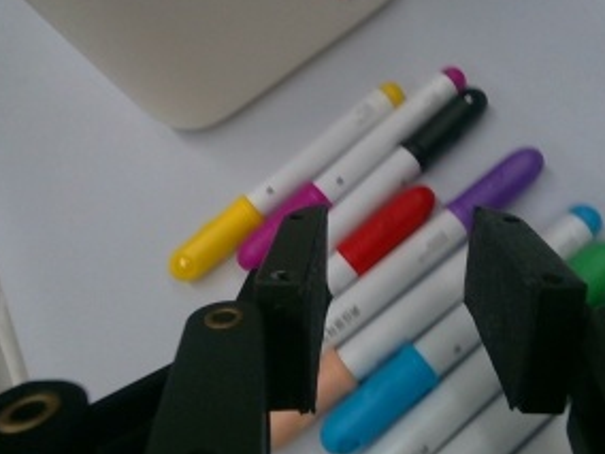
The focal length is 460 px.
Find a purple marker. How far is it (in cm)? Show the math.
Location: (508, 180)
Opposite edges: (417, 231), (440, 259)
Size in pixels = sqrt((440 - 417)^2 + (259 - 231)^2) = 36 px
Physical size: about 1.5 cm
Depth = focal length * physical size / size in pixels = 460 * 1.5 / 36 = 19.2 cm
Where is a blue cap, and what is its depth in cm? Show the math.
Location: (401, 382)
Opposite edges: (360, 388), (391, 423)
Size in pixels = sqrt((391 - 360)^2 + (423 - 388)^2) = 47 px
Physical size: about 1.6 cm
Depth = focal length * physical size / size in pixels = 460 * 1.6 / 47 = 15.7 cm
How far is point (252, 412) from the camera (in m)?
0.052
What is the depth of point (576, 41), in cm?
23.0
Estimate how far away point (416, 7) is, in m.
0.258
